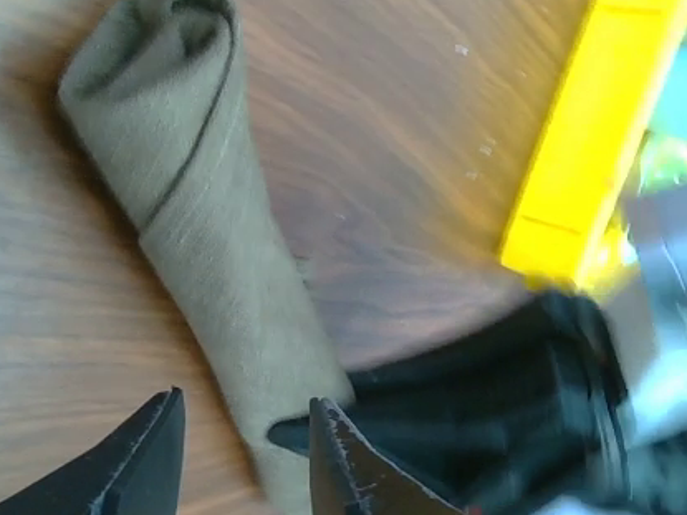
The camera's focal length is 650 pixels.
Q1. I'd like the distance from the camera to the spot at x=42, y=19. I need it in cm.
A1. I'd say 16.1 centimetres.

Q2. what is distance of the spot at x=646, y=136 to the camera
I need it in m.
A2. It's about 0.599 metres away.

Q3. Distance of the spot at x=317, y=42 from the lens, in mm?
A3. I'd estimate 251 millimetres.

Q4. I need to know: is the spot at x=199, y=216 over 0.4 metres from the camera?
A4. no

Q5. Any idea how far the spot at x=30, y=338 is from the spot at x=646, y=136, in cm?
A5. Somewhere around 56.3 centimetres.

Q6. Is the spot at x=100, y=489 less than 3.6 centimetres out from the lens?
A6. no

